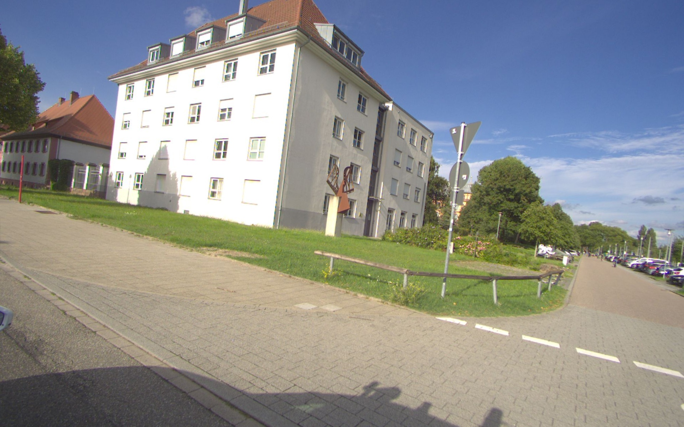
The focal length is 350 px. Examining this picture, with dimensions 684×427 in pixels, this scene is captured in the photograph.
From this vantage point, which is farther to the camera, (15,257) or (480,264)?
(480,264)

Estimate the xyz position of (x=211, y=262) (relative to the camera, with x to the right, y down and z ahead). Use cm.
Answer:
(-334, 95, 888)

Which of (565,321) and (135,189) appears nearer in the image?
(565,321)

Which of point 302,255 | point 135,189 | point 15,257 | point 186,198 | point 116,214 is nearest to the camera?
point 15,257

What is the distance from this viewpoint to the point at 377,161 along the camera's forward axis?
1271 inches

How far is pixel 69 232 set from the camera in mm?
11208

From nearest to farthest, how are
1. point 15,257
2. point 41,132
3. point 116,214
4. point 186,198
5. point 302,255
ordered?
1. point 15,257
2. point 302,255
3. point 116,214
4. point 186,198
5. point 41,132

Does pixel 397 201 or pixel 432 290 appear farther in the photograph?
pixel 397 201

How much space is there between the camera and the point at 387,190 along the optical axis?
32652 millimetres

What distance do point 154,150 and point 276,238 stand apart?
2041cm

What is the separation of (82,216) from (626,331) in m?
19.0

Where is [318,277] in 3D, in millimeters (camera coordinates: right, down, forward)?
(-578, 1195, 8067)

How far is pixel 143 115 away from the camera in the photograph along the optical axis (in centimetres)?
3161

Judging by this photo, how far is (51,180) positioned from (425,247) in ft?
148

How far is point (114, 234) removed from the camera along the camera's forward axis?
39.5 ft

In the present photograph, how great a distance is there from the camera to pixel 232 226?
1910 cm

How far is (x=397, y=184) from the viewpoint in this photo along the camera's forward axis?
3441cm

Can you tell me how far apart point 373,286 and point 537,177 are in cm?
7380

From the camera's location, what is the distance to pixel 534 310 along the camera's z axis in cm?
800

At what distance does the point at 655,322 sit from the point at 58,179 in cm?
5561

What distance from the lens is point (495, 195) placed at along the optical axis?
6870cm

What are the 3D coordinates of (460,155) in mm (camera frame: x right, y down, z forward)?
(2460, -1370, 7369)

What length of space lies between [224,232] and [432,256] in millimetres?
10591
